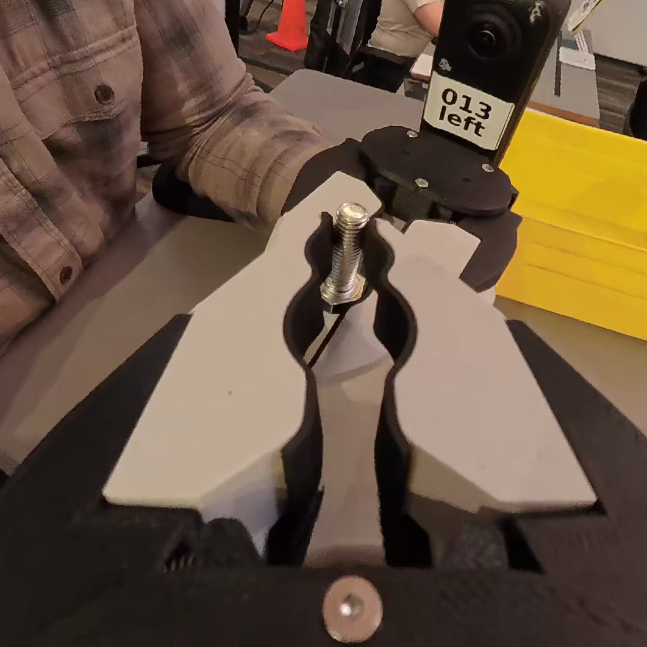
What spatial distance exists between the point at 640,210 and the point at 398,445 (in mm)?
605

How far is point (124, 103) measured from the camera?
14.25 inches

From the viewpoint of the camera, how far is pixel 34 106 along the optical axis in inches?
12.66

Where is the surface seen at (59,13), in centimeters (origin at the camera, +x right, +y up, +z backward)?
(-16.9, 20.2, -30.6)

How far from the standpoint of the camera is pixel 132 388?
83mm

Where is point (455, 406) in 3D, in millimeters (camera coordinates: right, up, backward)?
(21, -12, -78)

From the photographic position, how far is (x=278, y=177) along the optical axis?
1.275ft

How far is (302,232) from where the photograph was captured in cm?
11.9

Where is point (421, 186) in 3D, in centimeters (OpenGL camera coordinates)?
(4.2, 5.9, -20.0)

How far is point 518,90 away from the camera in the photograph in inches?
7.48

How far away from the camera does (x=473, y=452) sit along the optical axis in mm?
71

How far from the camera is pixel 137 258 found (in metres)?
0.444

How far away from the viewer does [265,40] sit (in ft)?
11.710
